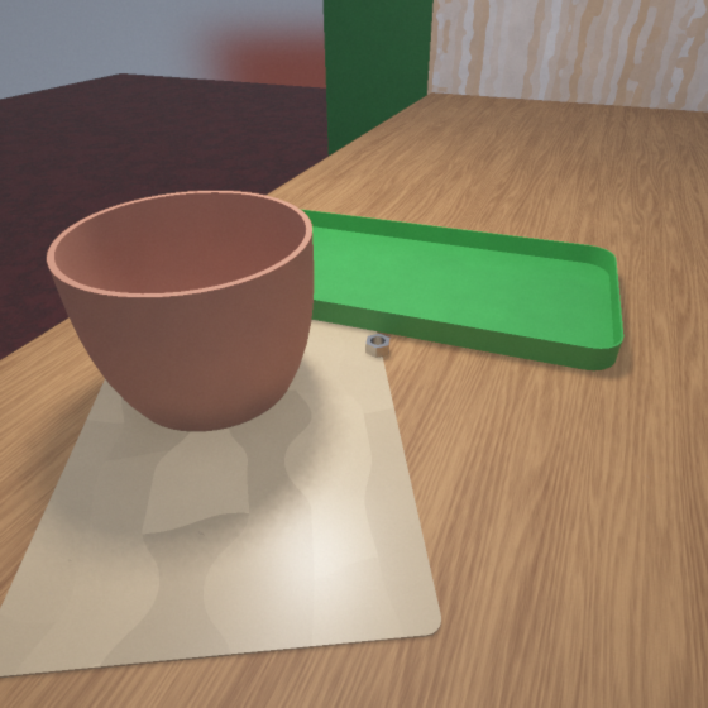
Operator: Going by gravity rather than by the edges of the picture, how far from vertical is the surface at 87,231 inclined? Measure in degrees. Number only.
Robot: 0
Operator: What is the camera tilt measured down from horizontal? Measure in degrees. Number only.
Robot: 36
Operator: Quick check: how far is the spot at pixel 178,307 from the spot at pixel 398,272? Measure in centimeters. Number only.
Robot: 32
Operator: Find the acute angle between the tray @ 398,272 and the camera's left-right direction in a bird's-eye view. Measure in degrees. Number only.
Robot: 19
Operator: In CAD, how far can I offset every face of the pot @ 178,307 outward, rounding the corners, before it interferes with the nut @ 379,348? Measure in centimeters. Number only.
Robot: 5
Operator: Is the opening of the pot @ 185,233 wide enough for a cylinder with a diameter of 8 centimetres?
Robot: yes
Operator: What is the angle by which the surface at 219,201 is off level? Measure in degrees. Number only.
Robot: 90
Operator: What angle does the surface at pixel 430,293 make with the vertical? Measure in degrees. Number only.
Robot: 90
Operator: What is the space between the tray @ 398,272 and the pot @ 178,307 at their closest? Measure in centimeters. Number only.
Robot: 3
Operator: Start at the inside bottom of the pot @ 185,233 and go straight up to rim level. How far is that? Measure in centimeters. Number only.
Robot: 12
